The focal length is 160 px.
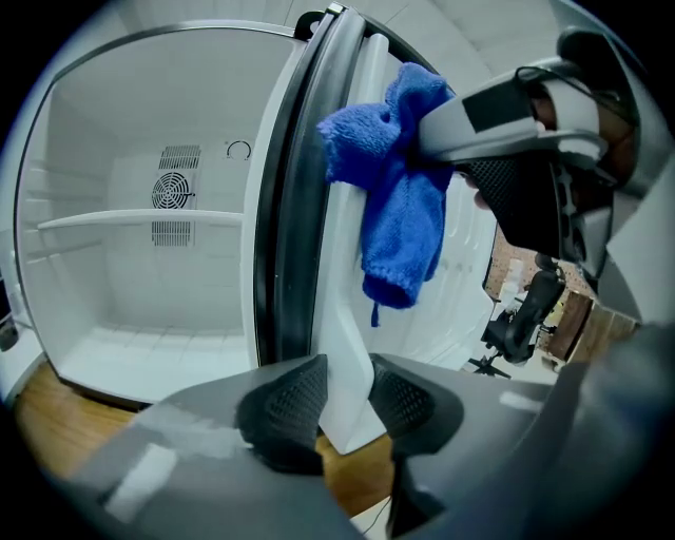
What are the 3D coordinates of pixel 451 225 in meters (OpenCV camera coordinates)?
(0.137, -0.062, 0.174)

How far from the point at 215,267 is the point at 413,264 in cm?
34.9

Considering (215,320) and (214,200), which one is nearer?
(214,200)

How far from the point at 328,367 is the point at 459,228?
0.751 feet

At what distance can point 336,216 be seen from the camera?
0.088 m

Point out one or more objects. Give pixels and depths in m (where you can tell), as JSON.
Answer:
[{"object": "round vent", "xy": [172, 192]}, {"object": "fridge door", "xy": [347, 315], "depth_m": 0.102}, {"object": "black door seal", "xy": [282, 210], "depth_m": 0.087}]

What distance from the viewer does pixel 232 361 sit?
0.199 m

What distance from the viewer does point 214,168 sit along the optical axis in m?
0.216

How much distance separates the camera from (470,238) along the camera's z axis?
215mm

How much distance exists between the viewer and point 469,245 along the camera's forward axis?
0.712 ft

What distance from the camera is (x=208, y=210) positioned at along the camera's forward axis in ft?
0.766

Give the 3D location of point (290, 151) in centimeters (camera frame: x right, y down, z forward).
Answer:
(-3.1, -7.2, 7.8)

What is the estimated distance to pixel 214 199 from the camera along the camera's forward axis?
0.765 ft

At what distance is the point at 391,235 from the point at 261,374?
0.099 metres

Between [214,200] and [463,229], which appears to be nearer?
[463,229]

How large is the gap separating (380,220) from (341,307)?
0.059m

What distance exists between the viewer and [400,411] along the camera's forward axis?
2.77 inches

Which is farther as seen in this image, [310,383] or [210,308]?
[210,308]
